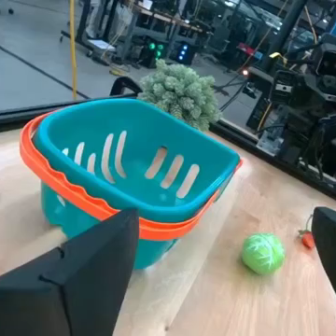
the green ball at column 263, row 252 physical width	5.1 cm
